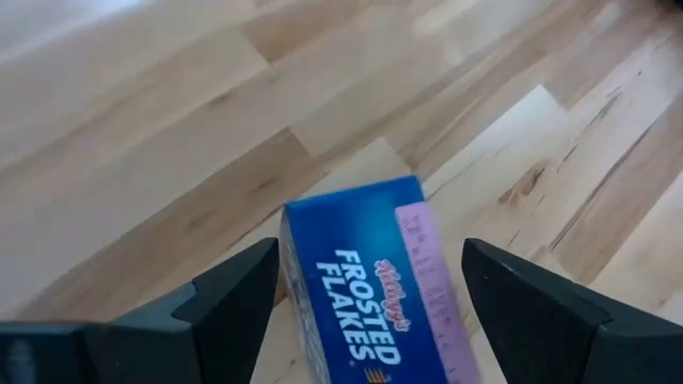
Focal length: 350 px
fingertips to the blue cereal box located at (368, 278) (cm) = 1.7
